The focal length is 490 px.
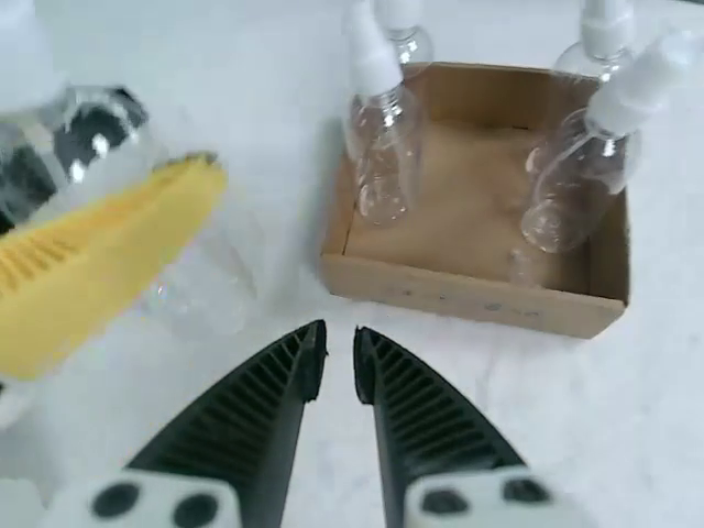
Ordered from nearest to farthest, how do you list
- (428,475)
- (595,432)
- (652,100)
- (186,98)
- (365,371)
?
(428,475), (365,371), (652,100), (595,432), (186,98)

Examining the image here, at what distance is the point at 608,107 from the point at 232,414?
7.55 inches

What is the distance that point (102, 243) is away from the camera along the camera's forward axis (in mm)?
101

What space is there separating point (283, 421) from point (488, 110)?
0.955 ft

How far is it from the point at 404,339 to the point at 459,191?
11.2cm

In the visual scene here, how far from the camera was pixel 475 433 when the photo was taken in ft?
0.302

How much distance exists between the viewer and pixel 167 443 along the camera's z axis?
0.285 feet

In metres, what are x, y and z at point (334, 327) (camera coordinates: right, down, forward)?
(-0.018, 0.039, 0.306)

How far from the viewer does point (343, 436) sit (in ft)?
0.908

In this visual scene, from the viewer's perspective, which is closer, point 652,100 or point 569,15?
point 652,100

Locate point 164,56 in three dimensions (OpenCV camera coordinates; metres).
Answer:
(-0.169, -0.176, 0.422)

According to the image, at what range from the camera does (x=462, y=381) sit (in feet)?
0.939

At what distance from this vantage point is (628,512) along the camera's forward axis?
251mm

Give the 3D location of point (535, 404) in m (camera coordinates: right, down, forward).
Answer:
(0.095, 0.078, 0.278)

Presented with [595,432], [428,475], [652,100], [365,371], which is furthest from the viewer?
[595,432]

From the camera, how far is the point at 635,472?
259 mm

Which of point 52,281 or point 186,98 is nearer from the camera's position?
point 52,281

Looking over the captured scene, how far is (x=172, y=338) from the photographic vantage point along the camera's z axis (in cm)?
31.0

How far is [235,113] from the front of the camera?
388mm

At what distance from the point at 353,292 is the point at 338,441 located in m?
0.085

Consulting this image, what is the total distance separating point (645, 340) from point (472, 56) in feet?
0.815

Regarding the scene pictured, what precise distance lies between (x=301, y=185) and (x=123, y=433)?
0.633 ft

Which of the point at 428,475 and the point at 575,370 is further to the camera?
the point at 575,370
